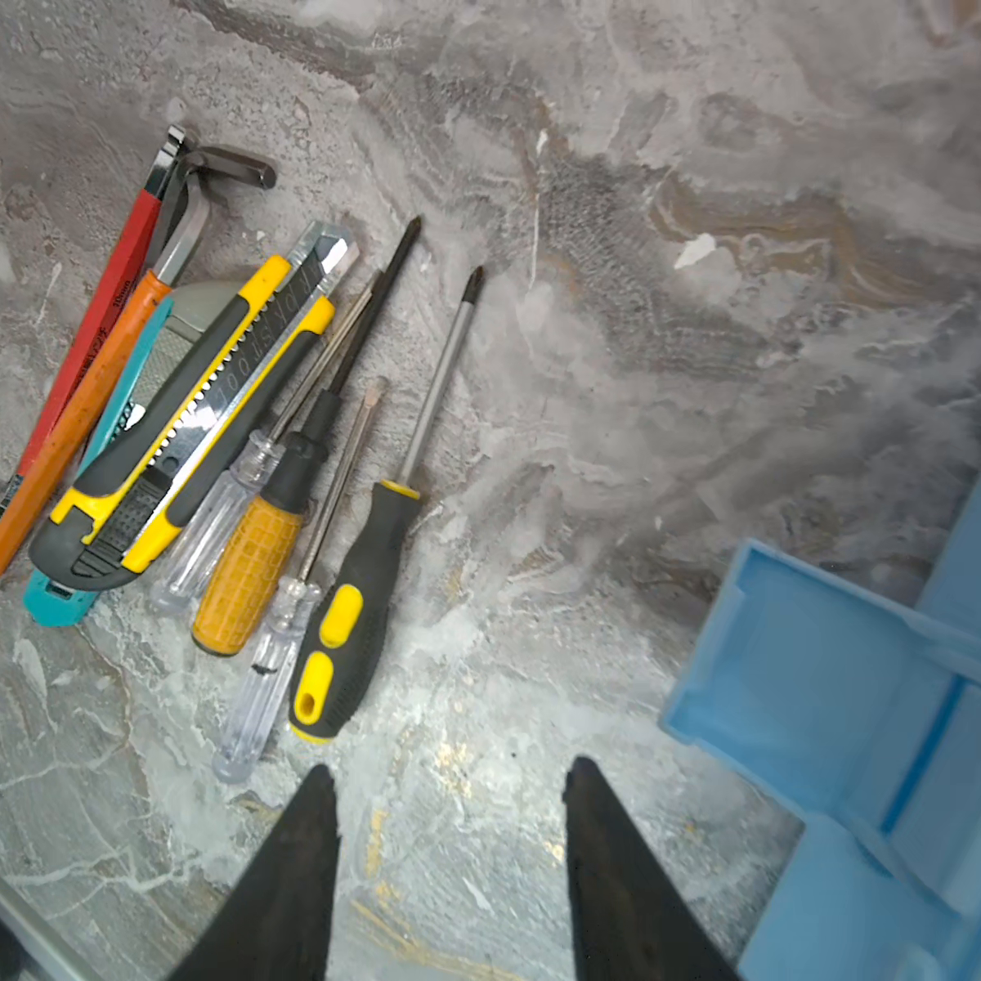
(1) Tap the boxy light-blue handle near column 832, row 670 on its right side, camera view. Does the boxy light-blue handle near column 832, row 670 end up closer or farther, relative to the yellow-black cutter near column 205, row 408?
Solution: closer
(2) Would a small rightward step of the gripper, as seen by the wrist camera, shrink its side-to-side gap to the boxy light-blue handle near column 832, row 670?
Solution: yes
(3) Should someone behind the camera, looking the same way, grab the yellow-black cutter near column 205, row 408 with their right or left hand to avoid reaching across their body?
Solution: left
